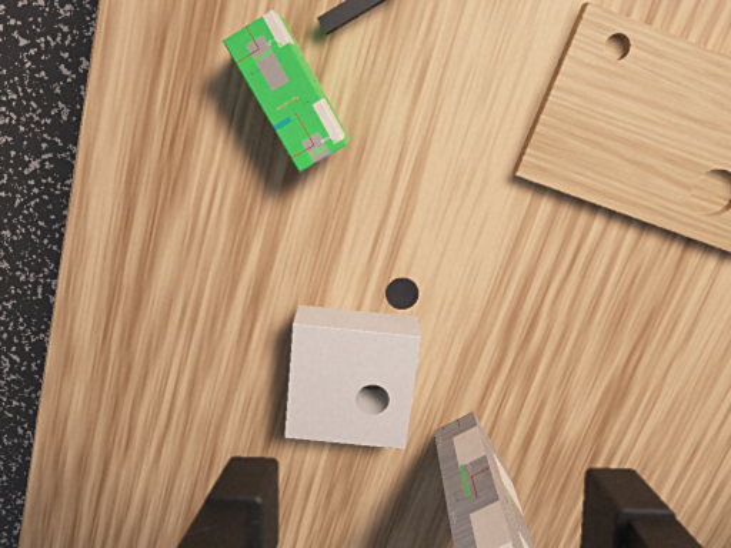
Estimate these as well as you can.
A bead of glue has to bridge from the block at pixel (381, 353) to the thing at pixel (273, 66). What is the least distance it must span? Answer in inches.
3.4
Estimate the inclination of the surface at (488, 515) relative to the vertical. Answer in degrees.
0
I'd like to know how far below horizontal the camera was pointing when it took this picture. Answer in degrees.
73
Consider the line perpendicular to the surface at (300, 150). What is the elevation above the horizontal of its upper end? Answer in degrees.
90
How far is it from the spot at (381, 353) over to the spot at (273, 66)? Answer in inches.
6.5
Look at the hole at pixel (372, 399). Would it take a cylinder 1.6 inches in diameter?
No.
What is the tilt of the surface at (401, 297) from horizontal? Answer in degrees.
0
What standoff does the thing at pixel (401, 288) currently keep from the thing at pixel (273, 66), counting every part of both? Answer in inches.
3.4
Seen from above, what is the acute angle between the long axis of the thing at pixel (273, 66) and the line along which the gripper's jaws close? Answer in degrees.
60
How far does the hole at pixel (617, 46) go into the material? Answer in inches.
0.3
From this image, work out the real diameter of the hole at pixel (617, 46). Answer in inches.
0.5
